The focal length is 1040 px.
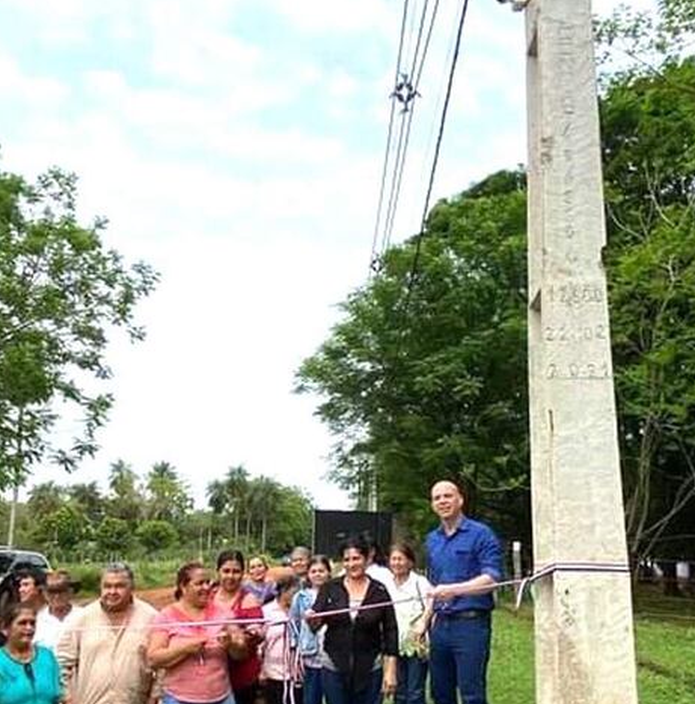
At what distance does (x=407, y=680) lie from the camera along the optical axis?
7.41 m

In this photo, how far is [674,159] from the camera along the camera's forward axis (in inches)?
662

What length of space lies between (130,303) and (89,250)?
155 centimetres

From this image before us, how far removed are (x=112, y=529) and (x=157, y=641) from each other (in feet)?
153

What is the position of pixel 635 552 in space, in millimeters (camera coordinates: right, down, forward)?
(6071, 4233, 22439)

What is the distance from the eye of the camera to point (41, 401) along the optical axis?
21802mm

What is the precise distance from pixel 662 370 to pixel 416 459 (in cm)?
706

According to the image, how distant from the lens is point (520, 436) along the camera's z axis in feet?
78.4

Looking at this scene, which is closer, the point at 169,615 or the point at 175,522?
the point at 169,615

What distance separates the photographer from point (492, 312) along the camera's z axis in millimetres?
23766

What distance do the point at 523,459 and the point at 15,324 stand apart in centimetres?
1130

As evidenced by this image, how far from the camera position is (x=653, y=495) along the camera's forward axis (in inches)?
1028

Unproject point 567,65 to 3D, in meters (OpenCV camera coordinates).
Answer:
(1.08, -1.41, 5.17)

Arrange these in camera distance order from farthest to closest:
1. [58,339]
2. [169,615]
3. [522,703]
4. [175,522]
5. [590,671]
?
[175,522], [58,339], [522,703], [169,615], [590,671]

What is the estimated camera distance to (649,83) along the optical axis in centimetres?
1133

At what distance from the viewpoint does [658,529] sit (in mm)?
23136

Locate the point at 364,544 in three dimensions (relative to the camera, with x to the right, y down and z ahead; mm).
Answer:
(97, 1160, 6315)

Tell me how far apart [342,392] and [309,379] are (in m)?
0.99

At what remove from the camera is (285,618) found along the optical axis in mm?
6951

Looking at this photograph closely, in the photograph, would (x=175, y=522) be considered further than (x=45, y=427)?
Yes

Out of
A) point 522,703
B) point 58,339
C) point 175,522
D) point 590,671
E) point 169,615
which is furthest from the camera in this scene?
point 175,522

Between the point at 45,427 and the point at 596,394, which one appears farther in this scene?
the point at 45,427

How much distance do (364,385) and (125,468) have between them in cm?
4571
